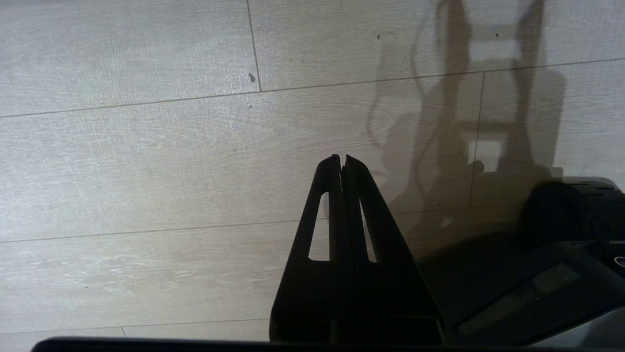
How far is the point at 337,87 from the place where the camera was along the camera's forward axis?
0.413 metres

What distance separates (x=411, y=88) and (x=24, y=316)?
0.777m

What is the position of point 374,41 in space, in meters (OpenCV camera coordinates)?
(0.074, -0.168, 0.390)

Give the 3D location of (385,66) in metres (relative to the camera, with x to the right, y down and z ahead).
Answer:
(0.089, -0.141, 0.401)

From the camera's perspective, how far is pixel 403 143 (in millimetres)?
440

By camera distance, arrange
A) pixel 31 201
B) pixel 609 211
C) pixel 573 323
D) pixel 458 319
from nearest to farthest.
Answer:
pixel 573 323, pixel 458 319, pixel 609 211, pixel 31 201

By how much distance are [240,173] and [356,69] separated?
21.5cm

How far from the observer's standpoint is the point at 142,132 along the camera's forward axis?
0.439 metres

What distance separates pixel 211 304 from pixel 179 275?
0.260 feet

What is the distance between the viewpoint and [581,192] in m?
0.381

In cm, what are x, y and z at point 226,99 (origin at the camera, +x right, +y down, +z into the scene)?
(-11.7, -10.5, 42.0)

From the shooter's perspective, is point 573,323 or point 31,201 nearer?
point 573,323

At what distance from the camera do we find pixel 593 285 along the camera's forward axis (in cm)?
25.2

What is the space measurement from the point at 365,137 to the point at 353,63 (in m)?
0.097

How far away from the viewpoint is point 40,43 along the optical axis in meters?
0.396

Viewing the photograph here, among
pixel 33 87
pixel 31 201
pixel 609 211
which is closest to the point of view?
pixel 609 211

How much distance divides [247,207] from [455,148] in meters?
0.313

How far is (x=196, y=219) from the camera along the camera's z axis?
49.2 centimetres

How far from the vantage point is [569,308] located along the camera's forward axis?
0.251m

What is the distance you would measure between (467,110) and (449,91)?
3.7 centimetres

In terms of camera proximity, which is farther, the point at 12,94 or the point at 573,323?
the point at 12,94

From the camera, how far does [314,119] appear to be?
429 millimetres

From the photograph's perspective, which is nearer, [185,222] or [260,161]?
[260,161]
